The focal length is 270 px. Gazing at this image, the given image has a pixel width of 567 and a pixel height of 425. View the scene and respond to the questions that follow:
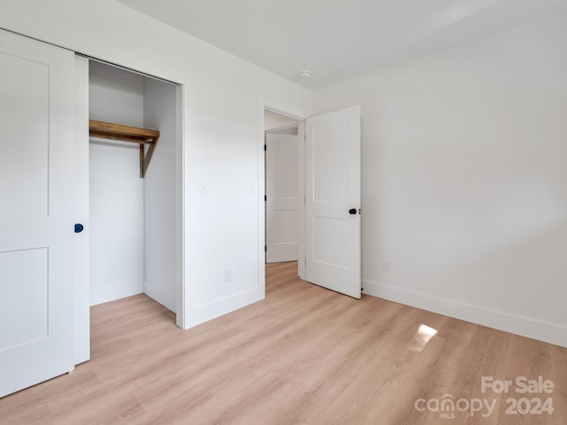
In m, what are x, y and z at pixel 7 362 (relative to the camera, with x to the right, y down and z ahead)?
(-1.52, 0.83, 1.50)

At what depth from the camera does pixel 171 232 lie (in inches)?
102

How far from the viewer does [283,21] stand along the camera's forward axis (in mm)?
2065

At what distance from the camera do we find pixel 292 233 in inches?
180

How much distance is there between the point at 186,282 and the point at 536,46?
3331 millimetres

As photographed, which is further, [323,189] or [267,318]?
[323,189]

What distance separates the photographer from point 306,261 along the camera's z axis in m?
3.46

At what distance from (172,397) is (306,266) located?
7.20 feet

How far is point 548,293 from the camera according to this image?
6.73 feet

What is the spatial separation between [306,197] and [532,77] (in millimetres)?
2284

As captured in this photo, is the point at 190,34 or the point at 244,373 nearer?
the point at 244,373

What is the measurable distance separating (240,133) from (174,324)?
72.8 inches

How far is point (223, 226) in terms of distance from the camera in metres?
2.54

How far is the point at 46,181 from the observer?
161cm

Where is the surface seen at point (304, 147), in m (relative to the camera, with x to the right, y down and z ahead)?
(0.27, -0.83, 3.42)

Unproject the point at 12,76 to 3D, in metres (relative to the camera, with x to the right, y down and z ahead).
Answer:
(-1.49, -0.75, 1.49)

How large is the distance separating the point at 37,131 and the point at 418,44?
9.62 feet

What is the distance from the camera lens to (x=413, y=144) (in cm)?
269

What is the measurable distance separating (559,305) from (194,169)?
303cm

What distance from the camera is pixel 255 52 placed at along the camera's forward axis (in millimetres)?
2522

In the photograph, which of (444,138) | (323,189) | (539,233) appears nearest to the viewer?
(539,233)

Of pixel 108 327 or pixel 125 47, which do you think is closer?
pixel 125 47

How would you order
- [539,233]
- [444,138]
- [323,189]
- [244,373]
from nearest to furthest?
[244,373]
[539,233]
[444,138]
[323,189]
